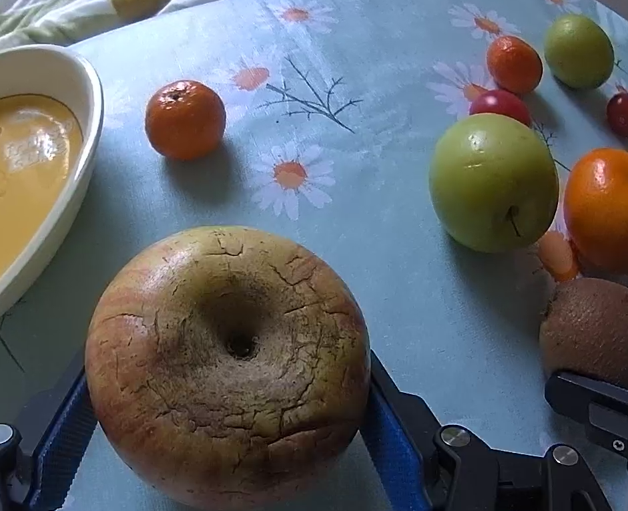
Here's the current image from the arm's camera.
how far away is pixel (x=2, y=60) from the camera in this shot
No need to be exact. Seen from the camera, pixel (x=2, y=60) lies at a depth of 18 centimetres.
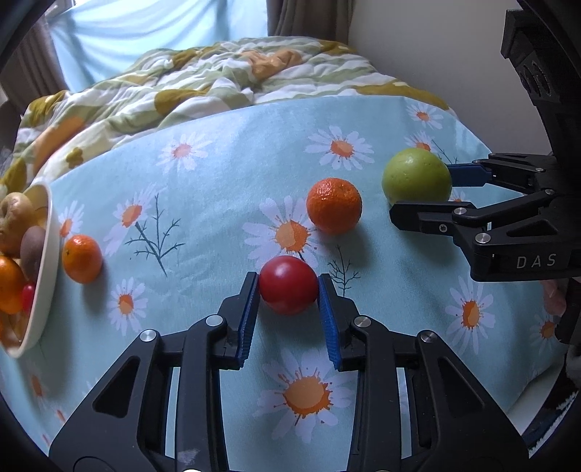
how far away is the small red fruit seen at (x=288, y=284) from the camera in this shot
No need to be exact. Seen from the camera, the small red fruit seen at (x=288, y=284) lies at a depth of 11 centimetres.
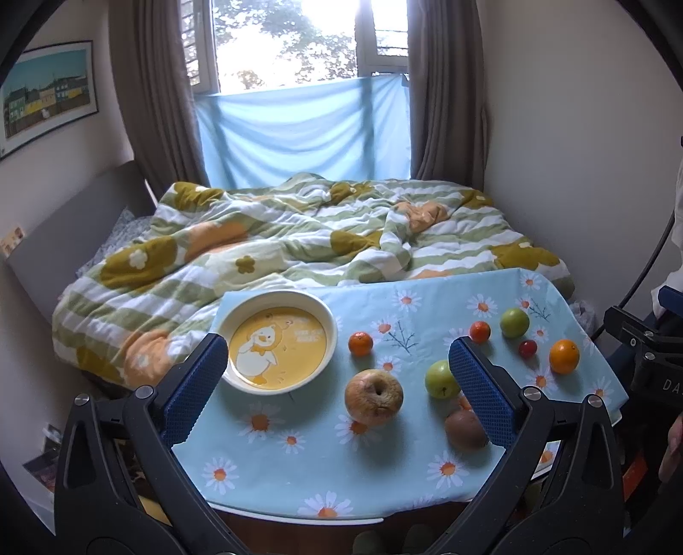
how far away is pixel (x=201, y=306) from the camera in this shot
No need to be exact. Seen from the camera, pixel (x=201, y=306) lies at a depth of 74 centimetres.
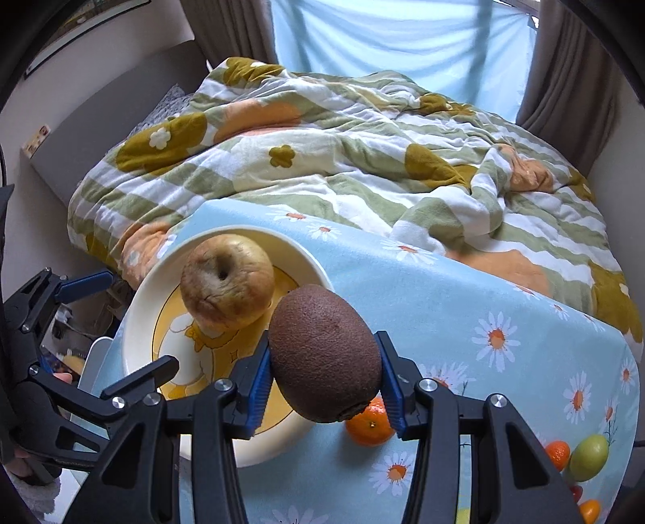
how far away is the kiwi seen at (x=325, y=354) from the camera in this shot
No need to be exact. Seen from the camera, the kiwi seen at (x=325, y=354) lies at a depth of 9 centimetres.
